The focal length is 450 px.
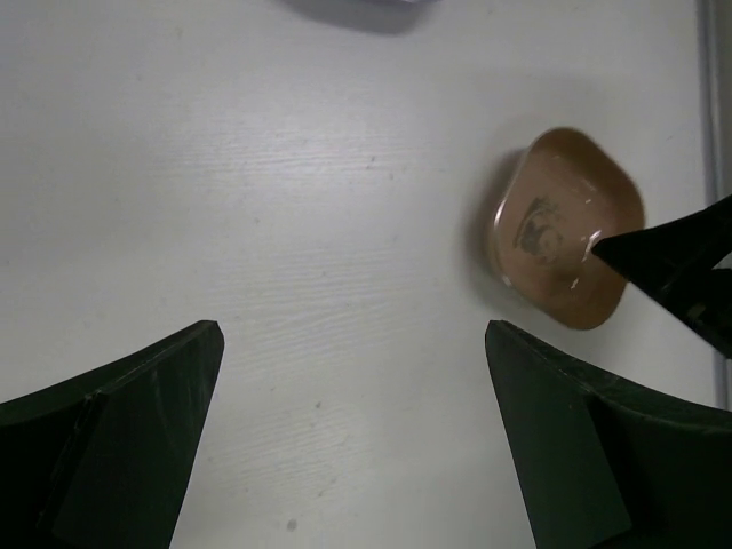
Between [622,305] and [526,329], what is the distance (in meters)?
0.12

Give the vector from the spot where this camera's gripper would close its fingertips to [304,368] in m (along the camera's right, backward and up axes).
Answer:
(-0.038, -0.154, -0.043)

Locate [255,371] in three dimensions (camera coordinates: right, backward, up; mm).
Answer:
(-74, -291, -59)

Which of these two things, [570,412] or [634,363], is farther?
[634,363]

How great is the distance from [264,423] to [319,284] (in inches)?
3.90

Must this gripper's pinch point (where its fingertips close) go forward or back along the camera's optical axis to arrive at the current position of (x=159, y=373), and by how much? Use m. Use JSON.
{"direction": "back", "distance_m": 0.043}

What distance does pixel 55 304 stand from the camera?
0.25 meters

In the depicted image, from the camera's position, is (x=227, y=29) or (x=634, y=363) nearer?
(x=227, y=29)

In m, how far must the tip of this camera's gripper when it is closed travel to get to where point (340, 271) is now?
0.17

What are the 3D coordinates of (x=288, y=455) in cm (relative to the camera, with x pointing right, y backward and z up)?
(-5.4, -30.1, -11.8)

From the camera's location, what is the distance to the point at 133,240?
0.26 m

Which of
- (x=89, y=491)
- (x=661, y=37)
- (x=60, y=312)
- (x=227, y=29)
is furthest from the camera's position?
(x=661, y=37)

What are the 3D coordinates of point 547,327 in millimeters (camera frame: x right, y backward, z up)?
(154, -385, -40)

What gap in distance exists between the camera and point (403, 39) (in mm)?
327

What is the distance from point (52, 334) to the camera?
24.8cm

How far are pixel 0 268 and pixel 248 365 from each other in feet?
0.48

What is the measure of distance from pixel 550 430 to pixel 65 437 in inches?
3.75

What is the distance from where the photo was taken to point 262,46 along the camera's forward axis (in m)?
0.29

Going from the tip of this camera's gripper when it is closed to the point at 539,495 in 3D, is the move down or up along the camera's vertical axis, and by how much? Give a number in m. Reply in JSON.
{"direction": "down", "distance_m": 0.036}

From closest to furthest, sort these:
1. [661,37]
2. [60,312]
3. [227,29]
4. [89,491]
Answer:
1. [89,491]
2. [60,312]
3. [227,29]
4. [661,37]

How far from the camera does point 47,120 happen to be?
0.24 m

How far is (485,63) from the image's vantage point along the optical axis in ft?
1.17

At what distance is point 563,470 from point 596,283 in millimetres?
334

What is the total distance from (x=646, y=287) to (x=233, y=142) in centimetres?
28.6

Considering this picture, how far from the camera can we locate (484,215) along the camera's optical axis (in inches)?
14.08

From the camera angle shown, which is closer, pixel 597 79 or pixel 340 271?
pixel 340 271

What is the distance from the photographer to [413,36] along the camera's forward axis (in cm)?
33.1
